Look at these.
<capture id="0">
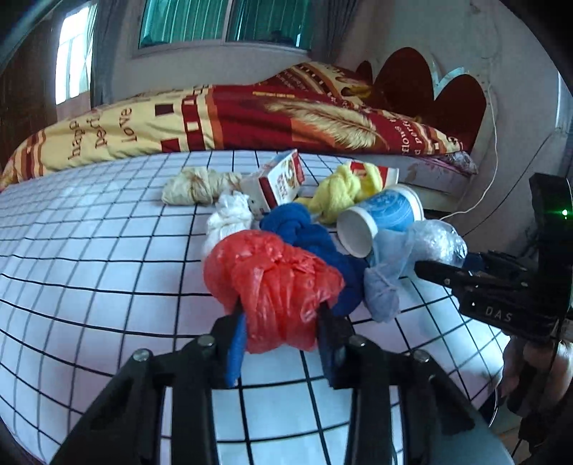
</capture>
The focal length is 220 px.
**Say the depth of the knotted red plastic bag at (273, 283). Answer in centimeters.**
11.0 cm

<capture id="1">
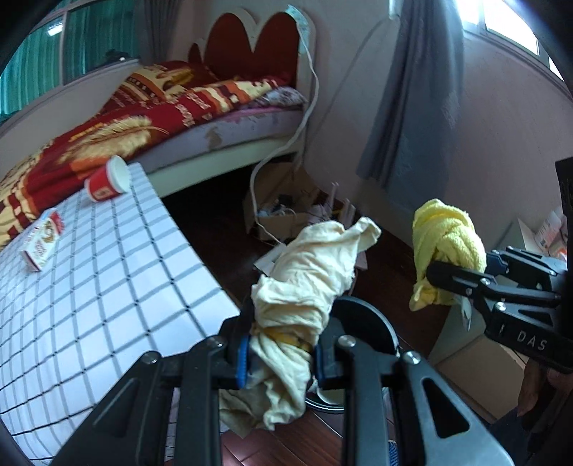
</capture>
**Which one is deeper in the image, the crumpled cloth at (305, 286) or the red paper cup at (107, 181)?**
the red paper cup

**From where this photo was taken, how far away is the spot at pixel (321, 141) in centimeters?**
88.1 cm

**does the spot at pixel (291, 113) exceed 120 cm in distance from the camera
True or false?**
false

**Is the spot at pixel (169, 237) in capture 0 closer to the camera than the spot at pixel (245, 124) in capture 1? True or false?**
true

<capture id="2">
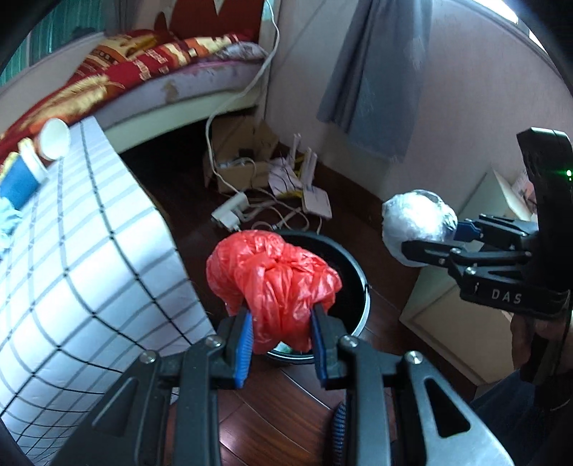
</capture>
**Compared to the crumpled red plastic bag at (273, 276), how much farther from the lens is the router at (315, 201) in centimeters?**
66.5 cm

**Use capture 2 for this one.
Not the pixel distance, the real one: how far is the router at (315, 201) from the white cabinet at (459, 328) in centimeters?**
63.6 cm

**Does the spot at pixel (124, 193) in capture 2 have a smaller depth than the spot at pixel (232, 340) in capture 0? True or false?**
false

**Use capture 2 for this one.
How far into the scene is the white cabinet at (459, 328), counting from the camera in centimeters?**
39.8 cm

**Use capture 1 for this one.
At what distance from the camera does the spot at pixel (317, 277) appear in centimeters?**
9.1 cm

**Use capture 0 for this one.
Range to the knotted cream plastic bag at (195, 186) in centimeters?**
24.1 cm

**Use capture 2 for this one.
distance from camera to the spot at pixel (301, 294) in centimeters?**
10.7 cm

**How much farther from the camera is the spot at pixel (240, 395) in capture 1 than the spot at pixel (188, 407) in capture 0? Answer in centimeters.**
3.1 cm

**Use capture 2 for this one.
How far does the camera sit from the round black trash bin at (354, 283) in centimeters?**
37.4 cm

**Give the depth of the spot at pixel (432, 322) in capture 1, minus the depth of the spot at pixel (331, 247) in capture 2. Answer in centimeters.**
22.0 cm

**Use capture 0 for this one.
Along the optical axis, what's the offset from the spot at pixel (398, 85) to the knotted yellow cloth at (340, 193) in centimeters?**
-76.8 cm

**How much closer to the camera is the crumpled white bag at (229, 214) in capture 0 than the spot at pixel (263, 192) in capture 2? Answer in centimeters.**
62.5 cm

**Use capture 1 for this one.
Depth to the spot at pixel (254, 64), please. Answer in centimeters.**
82.9 cm

